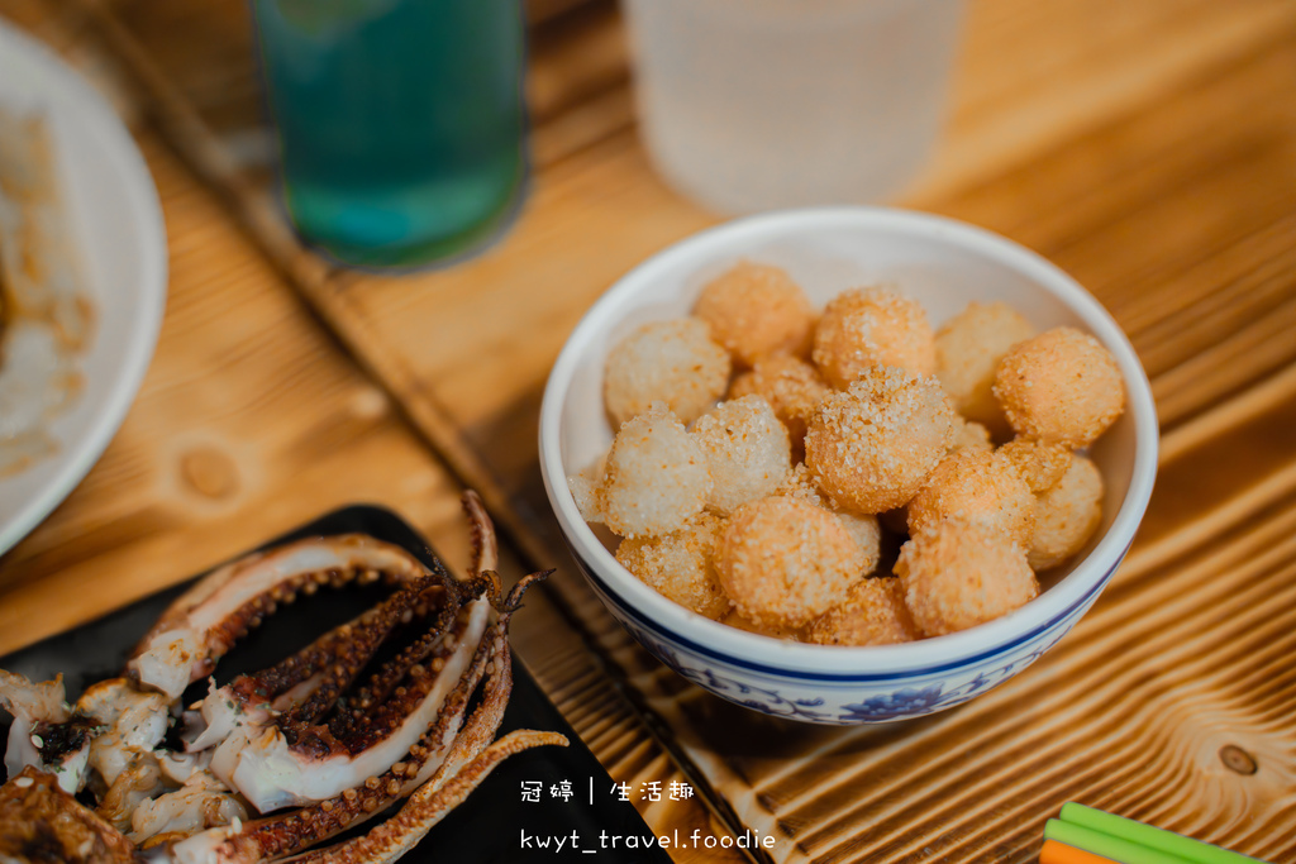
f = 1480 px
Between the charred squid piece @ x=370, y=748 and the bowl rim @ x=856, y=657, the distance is 9.5 cm.
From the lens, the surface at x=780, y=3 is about 36.7 cm away.
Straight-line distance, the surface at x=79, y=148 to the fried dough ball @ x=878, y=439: 22.5 cm.
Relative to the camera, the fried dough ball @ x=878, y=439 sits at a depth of 26.5 cm.
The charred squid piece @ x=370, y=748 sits 27.7 cm from the camera.
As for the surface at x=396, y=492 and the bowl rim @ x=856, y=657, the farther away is the surface at x=396, y=492.
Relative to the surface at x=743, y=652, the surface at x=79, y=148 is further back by 12.3 cm.
